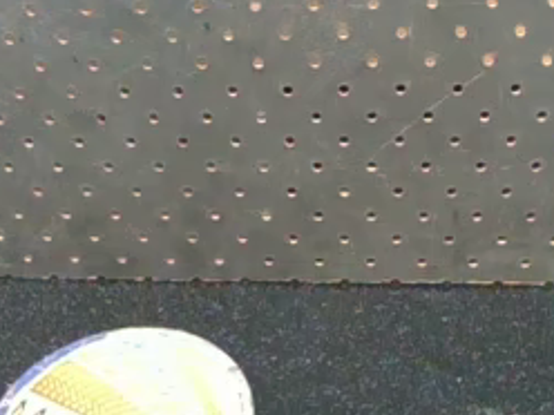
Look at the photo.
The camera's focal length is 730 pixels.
From the camera, how far is the spot at pixel <380, 360>? -> 32.9 cm
please estimate depth for the spot at pixel <514, 137> -> 33.4 cm
Which has the larger depth value, the spot at pixel <271, 380> or the spot at pixel <222, 239>? -> the spot at pixel <222, 239>
